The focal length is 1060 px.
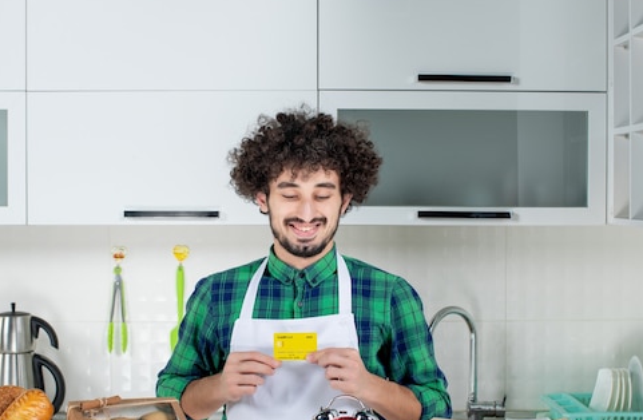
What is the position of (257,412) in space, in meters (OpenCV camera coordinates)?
(-0.13, 0.41, 2.12)

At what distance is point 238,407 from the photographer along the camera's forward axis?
2.12m

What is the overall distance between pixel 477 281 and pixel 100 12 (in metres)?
1.31

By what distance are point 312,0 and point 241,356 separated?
115 cm

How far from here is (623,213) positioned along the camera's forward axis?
2.74m

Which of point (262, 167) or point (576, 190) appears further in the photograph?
point (576, 190)

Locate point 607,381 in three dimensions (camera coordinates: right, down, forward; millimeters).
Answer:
(760, 456, 2818)

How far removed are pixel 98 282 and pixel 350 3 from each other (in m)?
1.10

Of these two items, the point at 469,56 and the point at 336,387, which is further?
the point at 469,56

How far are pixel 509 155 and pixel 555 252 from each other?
49cm

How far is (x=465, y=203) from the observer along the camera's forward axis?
277cm

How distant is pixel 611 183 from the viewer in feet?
9.09

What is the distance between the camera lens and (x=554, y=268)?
10.3ft

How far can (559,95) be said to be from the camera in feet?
9.07

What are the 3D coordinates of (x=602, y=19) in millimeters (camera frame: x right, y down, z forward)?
(728, -494, 2771)

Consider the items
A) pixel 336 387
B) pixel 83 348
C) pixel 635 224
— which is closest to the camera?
pixel 336 387

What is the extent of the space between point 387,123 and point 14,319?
45.3 inches

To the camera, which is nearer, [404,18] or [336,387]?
[336,387]

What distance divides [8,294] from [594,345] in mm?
1730

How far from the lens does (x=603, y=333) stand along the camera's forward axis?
3150mm

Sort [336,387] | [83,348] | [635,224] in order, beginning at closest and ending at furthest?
[336,387]
[635,224]
[83,348]

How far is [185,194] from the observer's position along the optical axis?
8.86 ft

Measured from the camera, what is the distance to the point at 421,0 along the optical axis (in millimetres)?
2728
